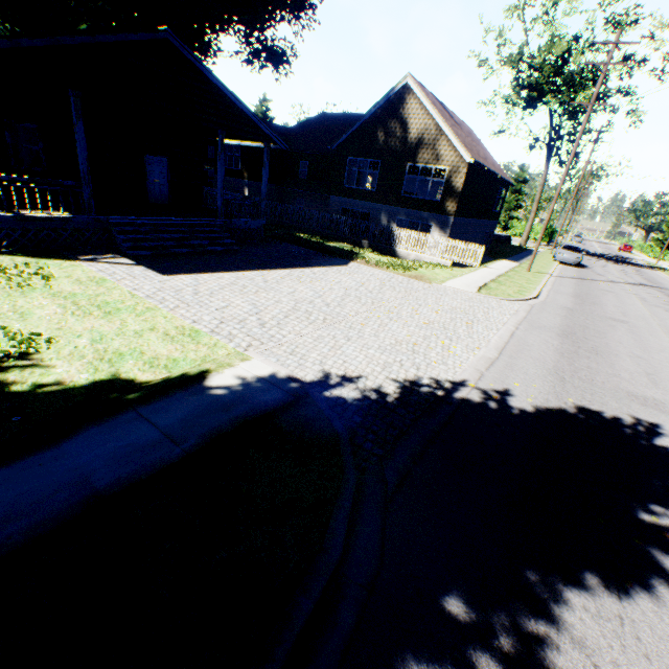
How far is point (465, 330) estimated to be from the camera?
359 inches

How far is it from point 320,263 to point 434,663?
43.6 ft

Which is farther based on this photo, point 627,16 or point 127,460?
point 627,16

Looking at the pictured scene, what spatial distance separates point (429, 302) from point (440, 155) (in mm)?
15269

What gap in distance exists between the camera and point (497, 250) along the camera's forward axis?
3506 cm

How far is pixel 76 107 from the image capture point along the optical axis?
9.62 m

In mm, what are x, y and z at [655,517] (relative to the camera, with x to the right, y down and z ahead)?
(3893, 2222, 4051)

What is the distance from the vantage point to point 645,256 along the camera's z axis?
203ft

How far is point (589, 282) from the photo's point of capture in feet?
70.0

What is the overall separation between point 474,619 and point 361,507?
1289mm

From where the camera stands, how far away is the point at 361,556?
3.09m

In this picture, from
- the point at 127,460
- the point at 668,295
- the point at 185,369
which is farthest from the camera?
the point at 668,295

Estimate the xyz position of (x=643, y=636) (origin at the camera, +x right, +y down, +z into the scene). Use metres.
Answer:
(2.61, 2.55, 2.83)

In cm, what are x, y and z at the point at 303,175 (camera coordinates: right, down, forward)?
(-409, -2116, 4441)

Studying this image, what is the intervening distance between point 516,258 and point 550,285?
385 inches

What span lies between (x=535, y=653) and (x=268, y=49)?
43424 millimetres

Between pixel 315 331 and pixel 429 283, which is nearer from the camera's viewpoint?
pixel 315 331

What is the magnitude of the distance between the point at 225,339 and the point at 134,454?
10.7 ft

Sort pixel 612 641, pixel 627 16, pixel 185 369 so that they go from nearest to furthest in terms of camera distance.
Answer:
pixel 612 641 → pixel 185 369 → pixel 627 16

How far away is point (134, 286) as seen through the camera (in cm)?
861

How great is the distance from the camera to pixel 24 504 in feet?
9.81

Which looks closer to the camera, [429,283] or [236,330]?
[236,330]

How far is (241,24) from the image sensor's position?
95.7 ft
